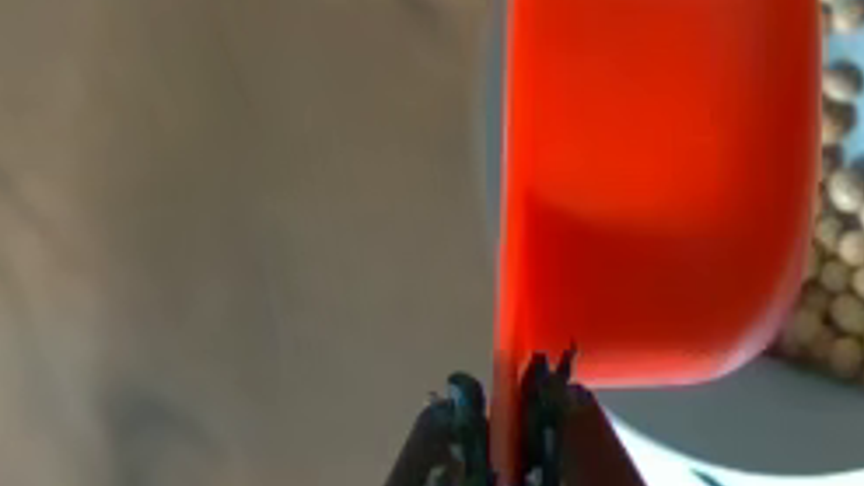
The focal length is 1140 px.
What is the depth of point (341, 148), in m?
0.392
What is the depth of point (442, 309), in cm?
34.3
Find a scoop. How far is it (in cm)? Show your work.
Position in the image: (662, 54)
Opposite edges: (501, 146), (816, 157)
Size in the image = √((816 - 501)² + (157 - 146)²) = 315 px
Actual size ≈ 3.0 cm
Distance = focal length × actual size / size in the image = 1140 × 3.0 / 315 = 10.9 cm
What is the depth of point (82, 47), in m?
0.567
